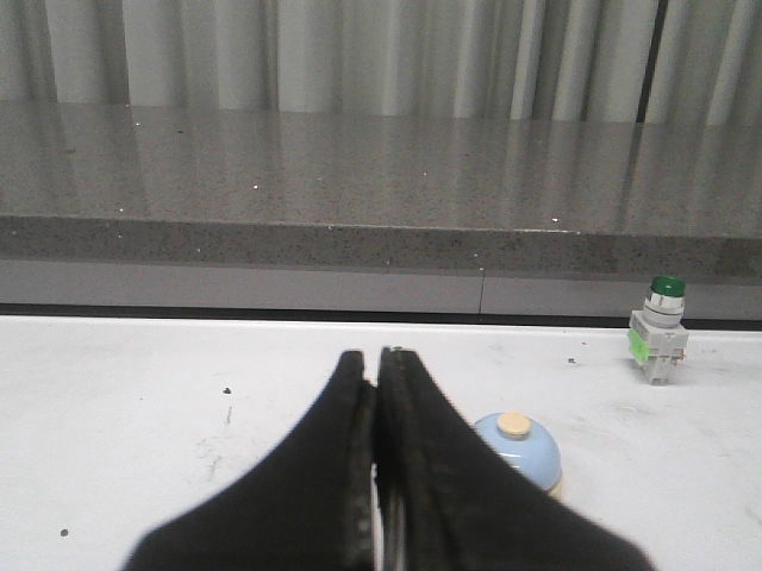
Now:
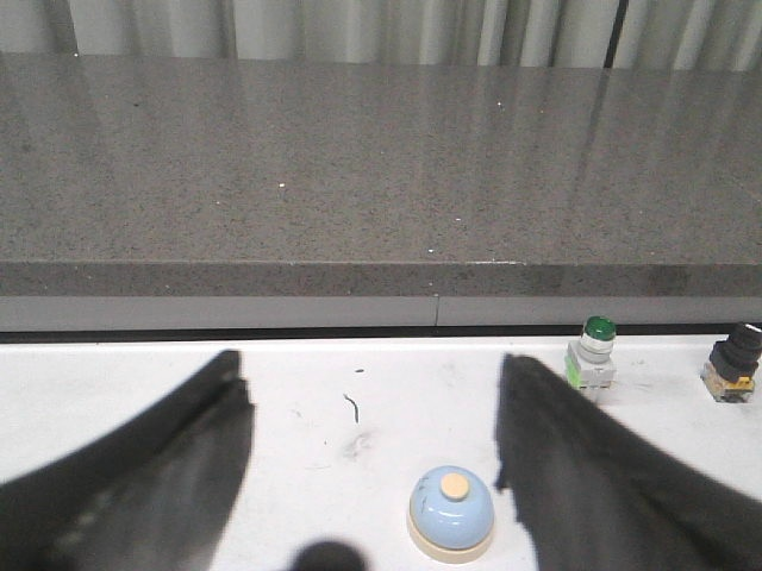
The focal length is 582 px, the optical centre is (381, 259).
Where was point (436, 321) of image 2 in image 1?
[479, 309]
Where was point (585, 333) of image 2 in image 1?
[651, 292]
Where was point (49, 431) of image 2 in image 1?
[56, 384]
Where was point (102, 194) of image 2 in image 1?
[141, 179]
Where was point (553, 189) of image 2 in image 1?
[599, 188]
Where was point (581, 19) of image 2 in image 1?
[611, 77]
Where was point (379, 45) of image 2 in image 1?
[414, 102]
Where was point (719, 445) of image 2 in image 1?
out of view
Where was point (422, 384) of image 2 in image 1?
[467, 361]
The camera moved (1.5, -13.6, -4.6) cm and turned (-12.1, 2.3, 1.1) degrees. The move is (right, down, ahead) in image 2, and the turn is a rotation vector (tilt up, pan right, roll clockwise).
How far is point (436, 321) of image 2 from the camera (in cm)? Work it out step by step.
In image 1: (479, 309)
Lens distortion: small
With the camera's turn undone = (479, 309) rotated by (12.1, -2.3, -1.1) degrees = (455, 184)
Shift in y = 184 - 321 = -137 px
Pixels from centre = 184 - 259 = -75 px
Depth = (focal length * move down - pixels from centre * move ahead) / shift = (582 * (-13.6) - (-75) * (-4.6)) / (-137) = (-7915.2 - 345) / (-137) = -8260.2 / (-137) = 60.3 cm
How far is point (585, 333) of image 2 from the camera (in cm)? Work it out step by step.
In image 1: (651, 292)
Lens distortion: small
With the camera's turn undone = (651, 292) rotated by (12.1, -2.3, -1.1) degrees = (625, 164)
Shift in y = 164 - 333 = -169 px
Pixels from centre = 164 - 259 = -95 px
Depth = (focal length * move down - pixels from centre * move ahead) / shift = (582 * (-13.6) - (-95) * (-4.6)) / (-169) = (-7915.2 - 437) / (-169) = -8352.2 / (-169) = 49.4 cm
